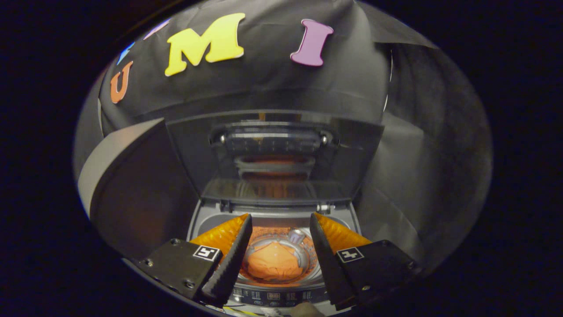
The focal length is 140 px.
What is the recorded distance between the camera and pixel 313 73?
17.21 inches

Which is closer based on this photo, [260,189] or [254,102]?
[260,189]

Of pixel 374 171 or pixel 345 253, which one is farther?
pixel 374 171

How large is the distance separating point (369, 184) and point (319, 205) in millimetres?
431

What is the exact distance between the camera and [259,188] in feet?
0.959

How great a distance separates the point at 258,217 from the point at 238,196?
72 mm

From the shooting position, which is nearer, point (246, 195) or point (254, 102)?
point (246, 195)

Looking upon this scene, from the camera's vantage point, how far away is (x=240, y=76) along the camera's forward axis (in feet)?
1.371

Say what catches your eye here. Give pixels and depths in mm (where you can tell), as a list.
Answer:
- washer (275, 215): 299 mm
- raised lid (272, 154)

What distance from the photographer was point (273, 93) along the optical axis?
19.29 inches

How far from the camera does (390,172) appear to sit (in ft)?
1.576

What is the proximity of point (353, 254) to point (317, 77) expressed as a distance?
586 millimetres

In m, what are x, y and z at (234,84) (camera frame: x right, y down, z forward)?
(-0.192, -0.326, 0.437)

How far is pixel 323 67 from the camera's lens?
41.6 centimetres

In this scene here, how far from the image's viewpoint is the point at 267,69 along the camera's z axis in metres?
0.411

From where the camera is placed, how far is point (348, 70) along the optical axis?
1.322ft

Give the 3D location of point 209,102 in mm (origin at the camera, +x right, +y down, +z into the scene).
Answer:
(-311, -268, 471)

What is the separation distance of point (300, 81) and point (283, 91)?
0.266 ft
